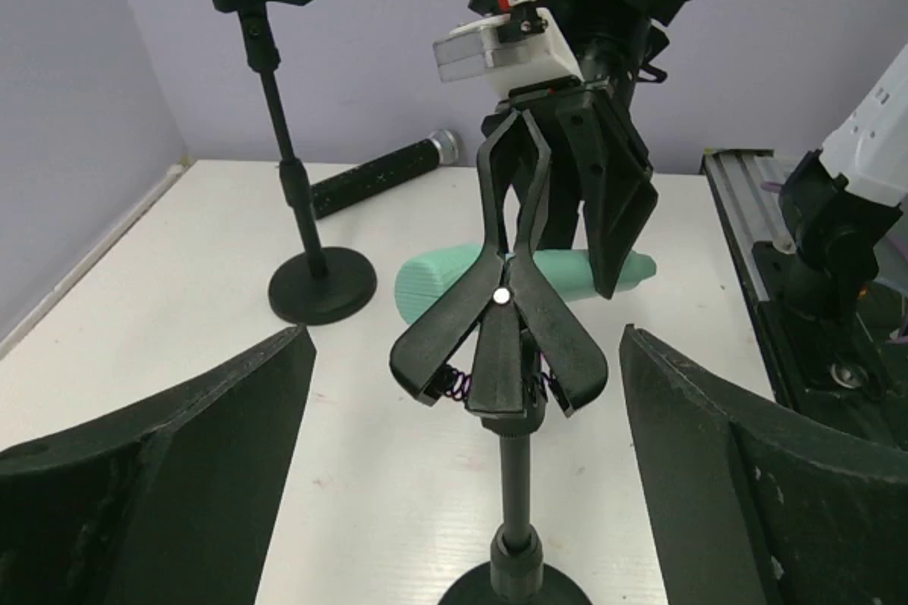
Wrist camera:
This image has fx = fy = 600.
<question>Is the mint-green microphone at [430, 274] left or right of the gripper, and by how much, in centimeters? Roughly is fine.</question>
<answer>Left: 2 centimetres</answer>
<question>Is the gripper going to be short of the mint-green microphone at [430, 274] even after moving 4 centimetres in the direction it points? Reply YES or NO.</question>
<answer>YES</answer>
